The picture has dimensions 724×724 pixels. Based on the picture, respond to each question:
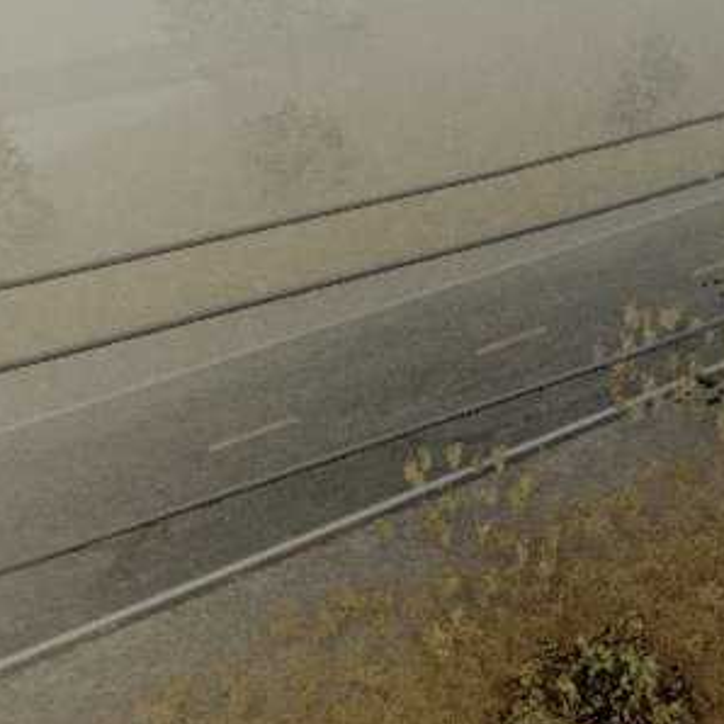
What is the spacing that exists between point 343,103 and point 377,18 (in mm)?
13677

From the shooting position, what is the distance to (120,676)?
16374 mm

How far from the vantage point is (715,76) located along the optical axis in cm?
3434

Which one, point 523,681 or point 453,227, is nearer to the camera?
point 523,681

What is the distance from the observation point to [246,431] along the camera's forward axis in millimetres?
20608

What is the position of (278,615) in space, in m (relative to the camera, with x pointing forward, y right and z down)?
(16.69, -1.53, 5.00)

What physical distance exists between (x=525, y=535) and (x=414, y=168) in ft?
59.6

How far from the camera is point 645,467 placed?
17.7 m

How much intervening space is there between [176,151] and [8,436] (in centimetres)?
1745

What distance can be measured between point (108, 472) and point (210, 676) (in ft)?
20.8

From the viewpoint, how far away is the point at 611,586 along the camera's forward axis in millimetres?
15762

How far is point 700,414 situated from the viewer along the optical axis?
59.2 ft

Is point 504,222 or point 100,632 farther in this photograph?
point 504,222

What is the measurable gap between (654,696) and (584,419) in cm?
857

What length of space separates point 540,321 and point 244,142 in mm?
16323

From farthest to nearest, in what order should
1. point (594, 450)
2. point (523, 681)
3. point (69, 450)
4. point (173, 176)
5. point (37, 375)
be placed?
point (173, 176)
point (37, 375)
point (69, 450)
point (594, 450)
point (523, 681)

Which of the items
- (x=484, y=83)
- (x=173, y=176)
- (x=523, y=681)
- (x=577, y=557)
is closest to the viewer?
(x=523, y=681)

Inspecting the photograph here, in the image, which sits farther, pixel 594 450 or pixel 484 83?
pixel 484 83

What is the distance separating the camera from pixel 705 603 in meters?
15.0

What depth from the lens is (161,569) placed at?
58.6 feet
